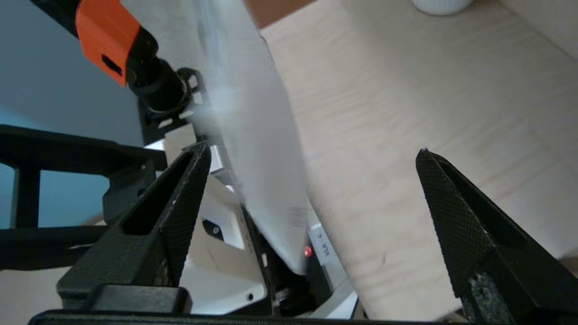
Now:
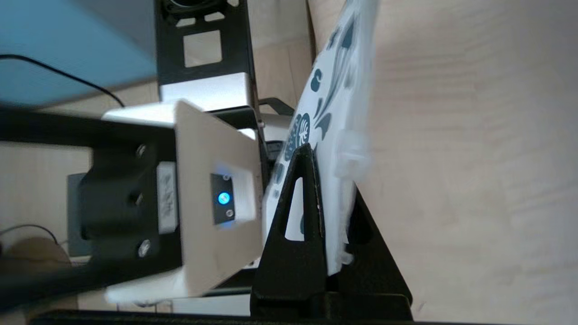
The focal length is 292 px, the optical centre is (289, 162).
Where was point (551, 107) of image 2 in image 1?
[419, 94]
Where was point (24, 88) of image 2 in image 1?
hidden
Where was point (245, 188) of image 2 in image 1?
[232, 228]
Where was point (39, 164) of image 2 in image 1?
[28, 314]
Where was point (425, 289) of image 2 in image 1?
[384, 241]
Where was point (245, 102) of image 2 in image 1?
[221, 165]
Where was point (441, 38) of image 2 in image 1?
[338, 75]
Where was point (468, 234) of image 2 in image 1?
[399, 191]
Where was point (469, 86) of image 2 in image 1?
[365, 97]
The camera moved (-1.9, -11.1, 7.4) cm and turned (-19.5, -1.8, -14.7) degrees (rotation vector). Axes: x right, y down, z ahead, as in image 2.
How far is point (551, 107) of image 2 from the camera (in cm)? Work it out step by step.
Same point in image 1: (419, 94)
Lens distortion: small
With the camera's turn undone = (419, 94) rotated by (19.5, 1.8, 14.7) degrees = (477, 19)
Disparity in y = 19 − 107 = -88 px
Pixels from centre = 19 − 162 = -143 px
Depth = (focal length × move down − pixels from centre × move ahead) / disparity = (292 × (-11.1) − (-143) × 7.4) / (-88) = (-3241.2 − (-1058.2)) / (-88) = -2183 / (-88) = 24.8 cm
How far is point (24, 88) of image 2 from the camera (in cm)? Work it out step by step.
Same point in image 1: hidden, so can't triangulate
Depth ≈ 125.8 cm
